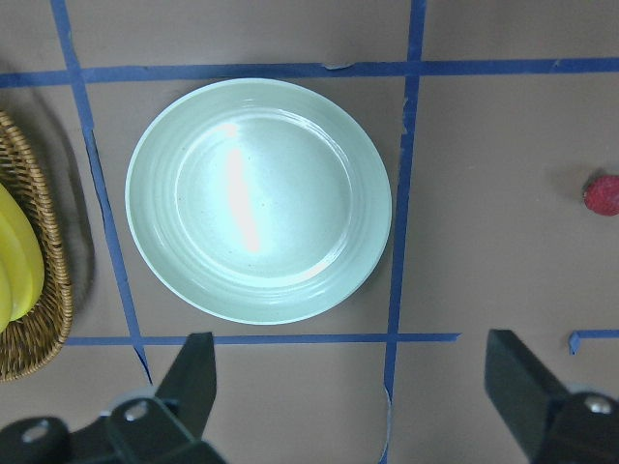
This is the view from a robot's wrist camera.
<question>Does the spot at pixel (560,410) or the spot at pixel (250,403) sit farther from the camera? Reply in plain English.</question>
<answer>Comparing how far the spot at pixel (560,410) and the spot at pixel (250,403) are from the camera, the farther is the spot at pixel (250,403).</answer>
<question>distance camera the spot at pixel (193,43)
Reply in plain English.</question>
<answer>The distance between the lens and the spot at pixel (193,43) is 306mm.</answer>
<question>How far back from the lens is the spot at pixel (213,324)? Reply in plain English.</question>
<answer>From the viewpoint of this photo, the spot at pixel (213,324) is 409mm away.</answer>
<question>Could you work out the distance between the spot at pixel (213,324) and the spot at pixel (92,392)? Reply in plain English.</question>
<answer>The estimated distance from the spot at pixel (92,392) to the spot at pixel (213,324) is 155mm.</answer>
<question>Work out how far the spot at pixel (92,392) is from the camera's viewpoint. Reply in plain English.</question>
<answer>The spot at pixel (92,392) appears at a camera distance of 447mm.</answer>
